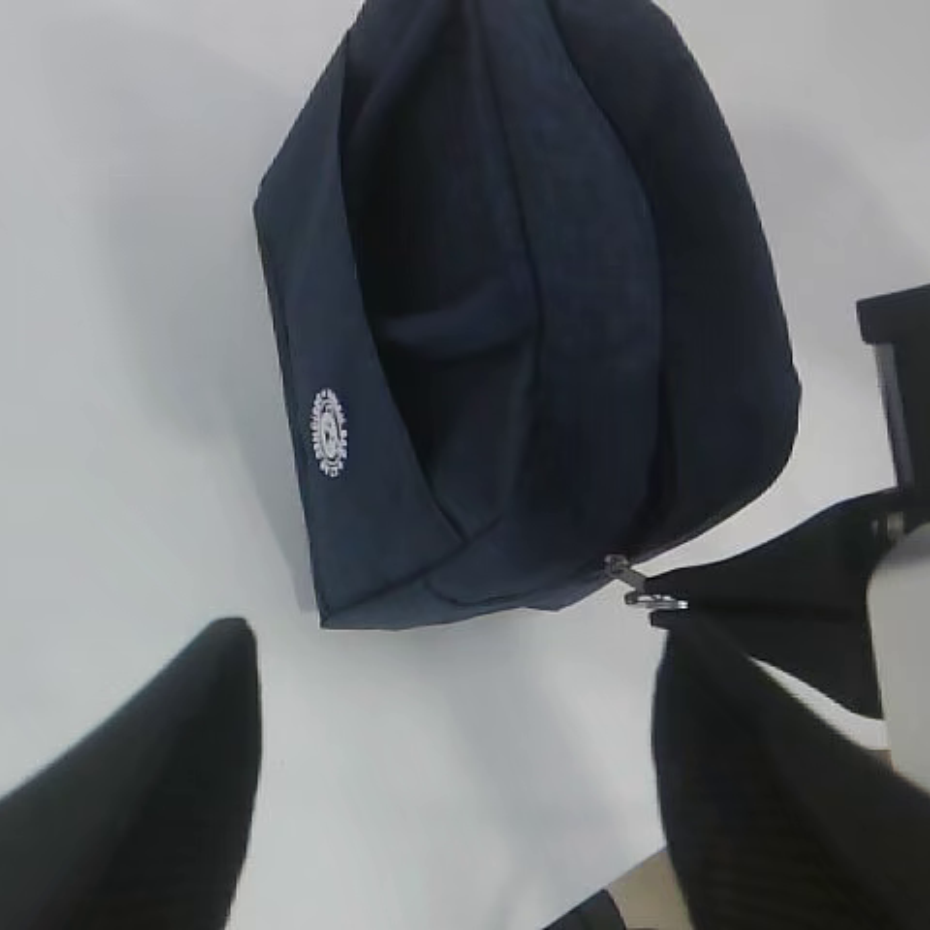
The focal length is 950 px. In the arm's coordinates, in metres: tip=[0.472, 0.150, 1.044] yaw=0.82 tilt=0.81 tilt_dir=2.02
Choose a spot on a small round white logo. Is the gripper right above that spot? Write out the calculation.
Small round white logo: at (328, 421)
Going straight down, the gripper lands at: (186, 767)
Offset right in the image ≈ 0.029 m
Offset up in the image ≈ 0.119 m
Image right, in the arm's axes = (cos(yaw), sin(yaw)) = (cos(0.82), sin(0.82)) = (0.682, 0.731)
Image up, in the arm's axes = (-sin(yaw), cos(yaw)) = (-0.731, 0.682)
Move = offset right * image right + offset up * image up = 0.029 * (0.682, 0.731) + 0.119 * (-0.731, 0.682) = (-0.067, 0.102) m
Goal = tip + move = (0.472, 0.150) + (-0.067, 0.102) = (0.405, 0.252) m
Length of the move = sqrt((-0.067)^2 + 0.102^2) = 0.122 m
Lined up (within 0.02 m)? 0.122 >= 0.02, so no
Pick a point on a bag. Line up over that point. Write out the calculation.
Bag: at (582, 357)
Going straight down, the gripper lands at: (186, 767)
Offset right in the image ≈ 0.069 m
Offset up in the image ≈ 0.099 m
Image right, in the arm's axes = (cos(yaw), sin(yaw)) = (cos(0.82), sin(0.82)) = (0.682, 0.731)
Image up, in the arm's axes = (-sin(yaw), cos(yaw)) = (-0.731, 0.682)
Move = offset right * image right + offset up * image up = 0.069 * (0.682, 0.731) + 0.099 * (-0.731, 0.682) = (-0.025, 0.118) m
Goal = tip + move = (0.472, 0.150) + (-0.025, 0.118) = (0.447, 0.268) m
Length of the move = sqrt((-0.025)^2 + 0.118^2) = 0.121 m
Lined up before the move (within 0.02 m)? 0.121 >= 0.02, so no
